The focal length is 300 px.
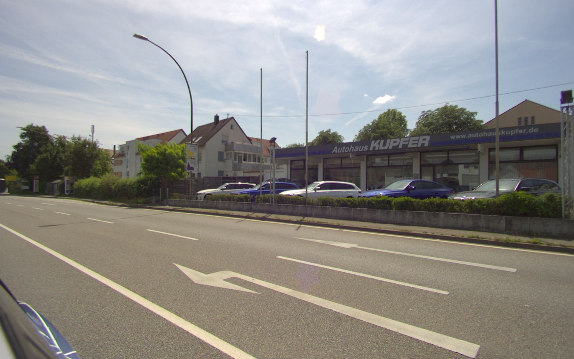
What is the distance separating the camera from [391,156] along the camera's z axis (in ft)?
74.4

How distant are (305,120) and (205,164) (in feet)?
106

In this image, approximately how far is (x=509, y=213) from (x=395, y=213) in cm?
301

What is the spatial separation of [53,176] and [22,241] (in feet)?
188

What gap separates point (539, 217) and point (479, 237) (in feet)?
5.92

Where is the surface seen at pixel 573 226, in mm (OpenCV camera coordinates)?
(6840, 1095, 7004)

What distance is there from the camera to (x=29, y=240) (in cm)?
838

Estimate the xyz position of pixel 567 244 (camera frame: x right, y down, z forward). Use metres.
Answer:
(5.90, 1.33, 6.18)

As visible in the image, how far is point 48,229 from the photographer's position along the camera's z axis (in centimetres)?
1070

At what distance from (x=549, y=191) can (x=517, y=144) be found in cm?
1215

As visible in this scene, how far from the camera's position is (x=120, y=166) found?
232 ft

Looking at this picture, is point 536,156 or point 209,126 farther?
point 209,126

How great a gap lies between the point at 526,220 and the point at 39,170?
69249mm

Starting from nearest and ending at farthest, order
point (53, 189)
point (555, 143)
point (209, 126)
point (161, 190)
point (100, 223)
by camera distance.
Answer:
1. point (100, 223)
2. point (555, 143)
3. point (161, 190)
4. point (209, 126)
5. point (53, 189)

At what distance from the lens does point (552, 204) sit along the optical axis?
7.33m

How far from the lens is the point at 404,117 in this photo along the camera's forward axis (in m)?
64.9

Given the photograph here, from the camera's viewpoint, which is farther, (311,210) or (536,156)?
(536,156)

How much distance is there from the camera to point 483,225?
8251mm

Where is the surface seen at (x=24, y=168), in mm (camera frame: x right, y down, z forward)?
(-55875, -2042, 64608)

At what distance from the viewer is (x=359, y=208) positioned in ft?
35.8

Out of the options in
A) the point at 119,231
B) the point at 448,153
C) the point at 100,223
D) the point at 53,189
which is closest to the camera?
the point at 119,231

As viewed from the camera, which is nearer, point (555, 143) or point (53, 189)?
point (555, 143)

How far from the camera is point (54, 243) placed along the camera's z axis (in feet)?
25.7
